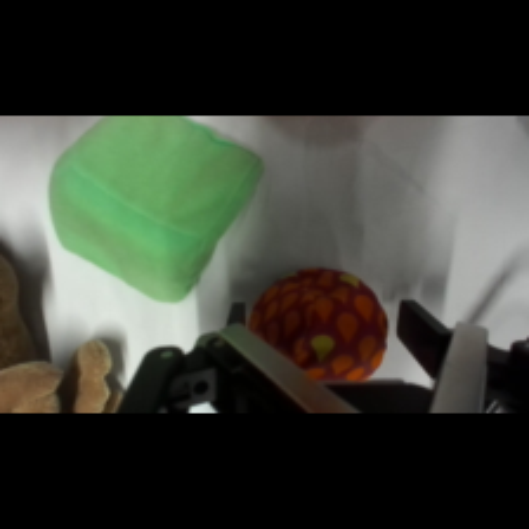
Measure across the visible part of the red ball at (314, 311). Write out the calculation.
Actual size ≈ 6.6 cm
Edge pixels: (277, 282), (379, 363)
Apparent size = sqrt((379 - 277)^2 + (363 - 282)^2) = 130 px
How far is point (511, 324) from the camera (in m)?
0.19
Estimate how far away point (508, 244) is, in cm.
17.4
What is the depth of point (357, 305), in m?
0.14
